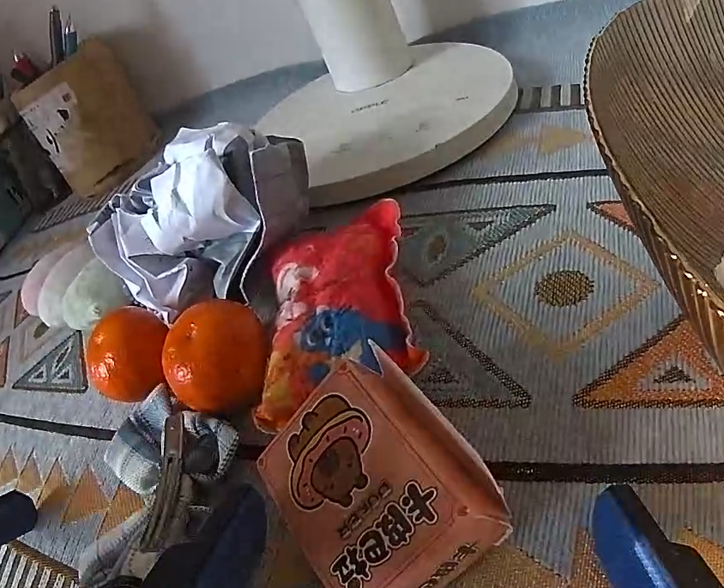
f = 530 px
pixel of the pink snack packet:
392,500
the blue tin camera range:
not in view
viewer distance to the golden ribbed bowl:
14.6 cm
